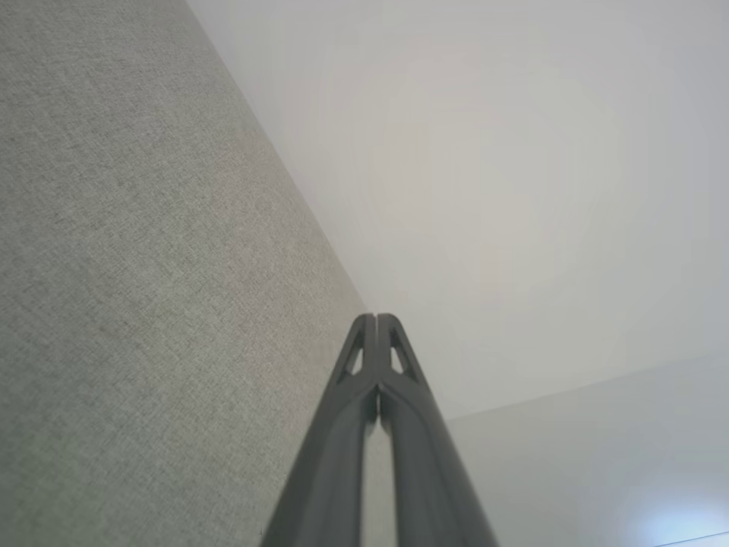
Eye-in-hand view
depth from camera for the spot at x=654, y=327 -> The depth is 0.694 metres.
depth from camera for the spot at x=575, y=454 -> The depth is 0.896 metres.
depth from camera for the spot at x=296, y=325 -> The depth is 0.297 metres.
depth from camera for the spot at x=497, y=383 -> The depth is 0.808 metres.
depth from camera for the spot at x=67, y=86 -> The depth is 0.193 metres.
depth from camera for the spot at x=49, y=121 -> The depth is 0.178 metres.
